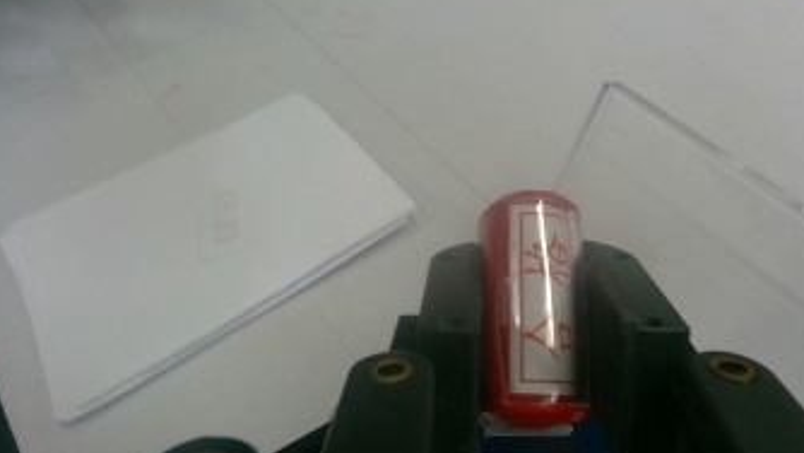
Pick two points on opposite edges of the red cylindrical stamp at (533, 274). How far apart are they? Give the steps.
Physical span ≈ 4.3 cm
Opposite edges: (532, 191), (535, 425)
Span in pixels = √((535 - 532)² + (425 - 191)²) = 234 px
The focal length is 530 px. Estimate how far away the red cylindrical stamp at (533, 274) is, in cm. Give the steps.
Distance = focal length · physical span / span in pixels = 530 · 4.3 / 234 = 9.7 cm
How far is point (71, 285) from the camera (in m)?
0.214
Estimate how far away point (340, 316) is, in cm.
21.1
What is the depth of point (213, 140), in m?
0.261
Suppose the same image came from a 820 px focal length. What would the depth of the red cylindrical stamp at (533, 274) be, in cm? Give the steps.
Distance = focal length · physical span / span in pixels = 820 · 4.3 / 234 = 15.1 cm
